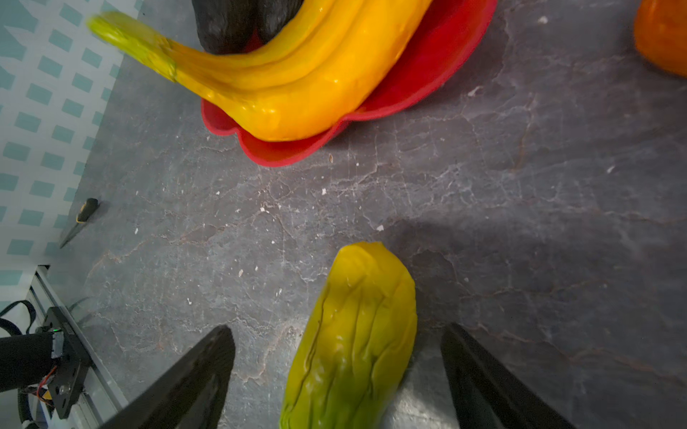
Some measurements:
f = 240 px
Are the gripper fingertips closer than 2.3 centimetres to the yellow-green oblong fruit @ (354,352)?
Yes.
